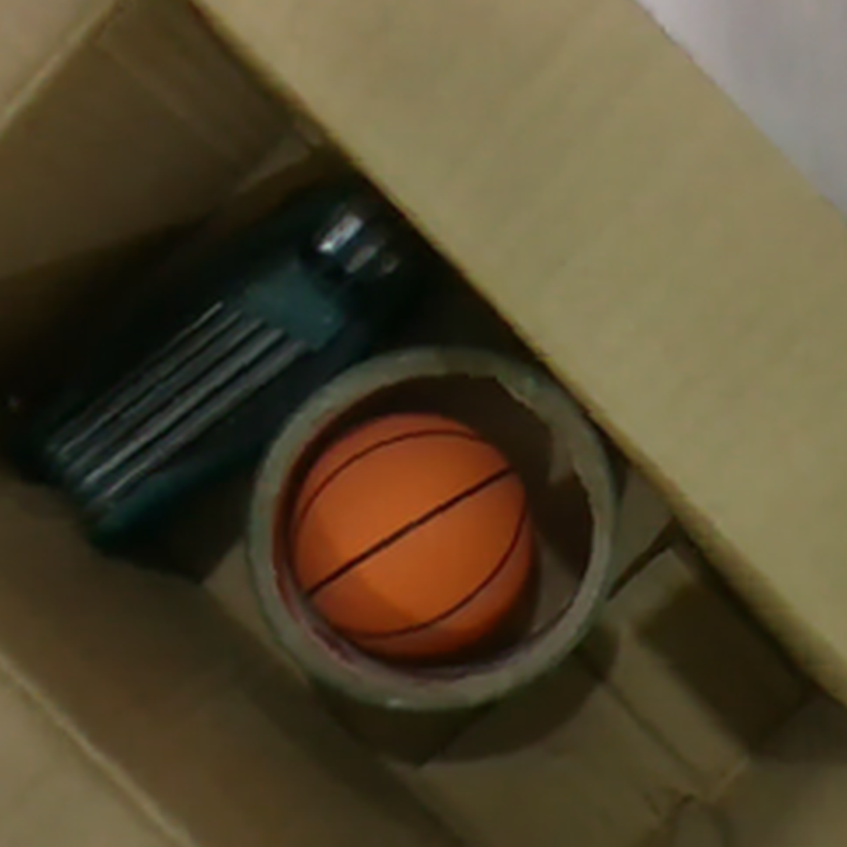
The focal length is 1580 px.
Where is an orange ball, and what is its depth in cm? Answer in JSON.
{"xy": [414, 530], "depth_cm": 36.4}
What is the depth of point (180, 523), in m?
0.42
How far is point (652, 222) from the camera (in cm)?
27.2
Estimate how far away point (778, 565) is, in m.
0.28
